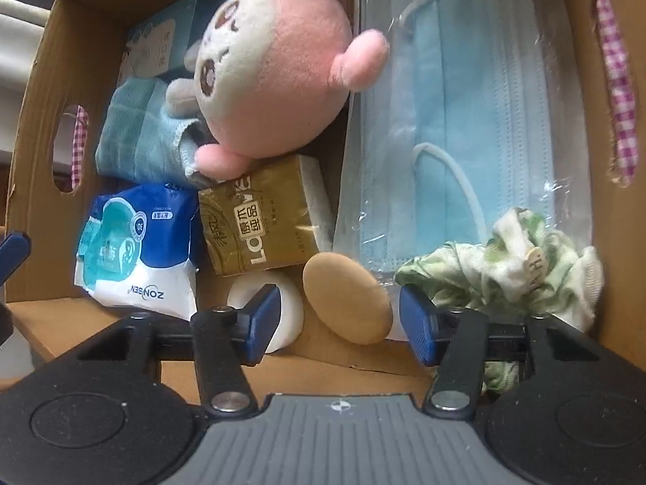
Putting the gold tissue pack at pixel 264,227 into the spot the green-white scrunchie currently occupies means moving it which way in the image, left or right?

Right

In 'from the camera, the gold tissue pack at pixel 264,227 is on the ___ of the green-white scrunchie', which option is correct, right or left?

Left

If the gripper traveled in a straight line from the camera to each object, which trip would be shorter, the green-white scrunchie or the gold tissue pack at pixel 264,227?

The green-white scrunchie

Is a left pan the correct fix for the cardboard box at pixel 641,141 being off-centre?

No

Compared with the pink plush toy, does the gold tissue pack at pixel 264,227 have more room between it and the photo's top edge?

Yes

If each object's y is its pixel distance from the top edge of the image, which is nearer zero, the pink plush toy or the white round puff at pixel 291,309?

The pink plush toy

